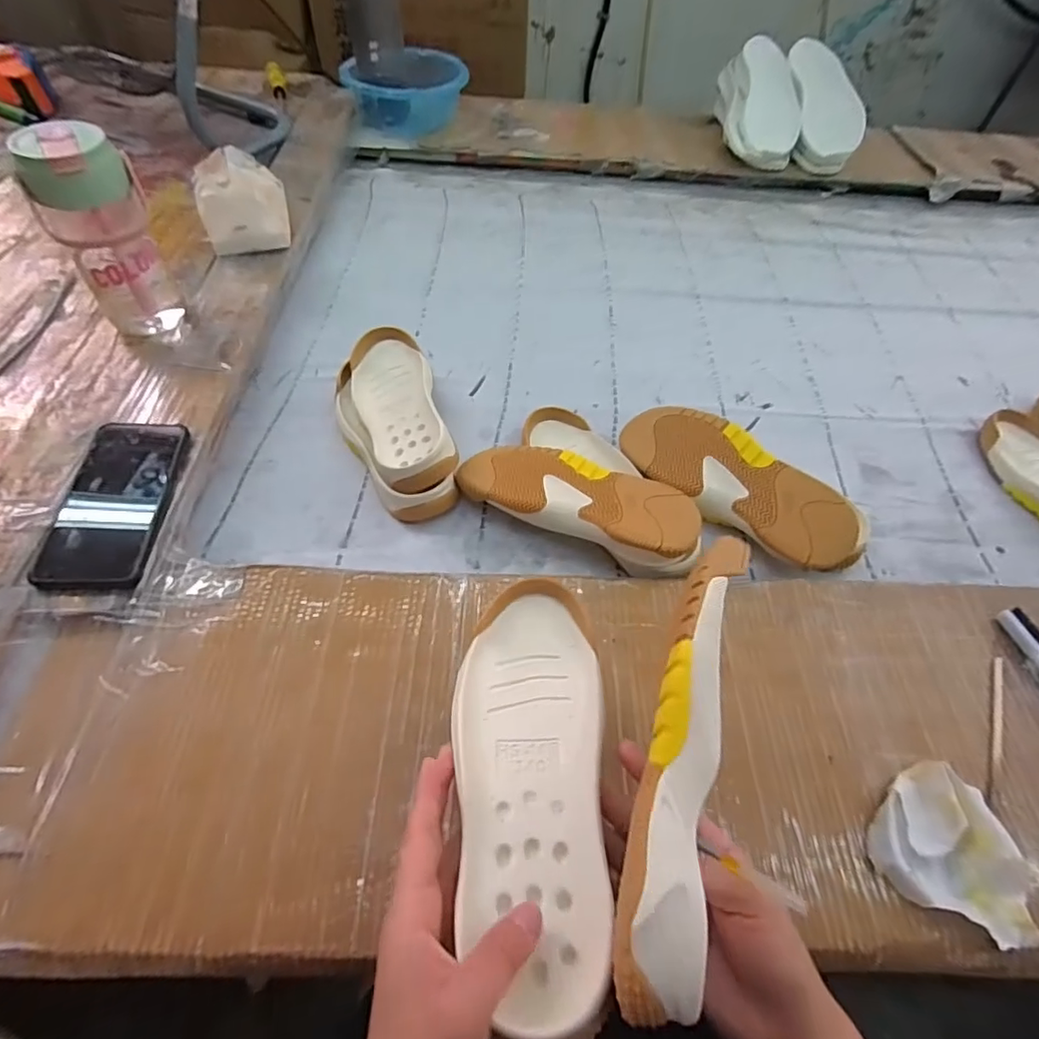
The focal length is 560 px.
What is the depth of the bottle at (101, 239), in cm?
56.9
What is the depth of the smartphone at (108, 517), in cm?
47.8
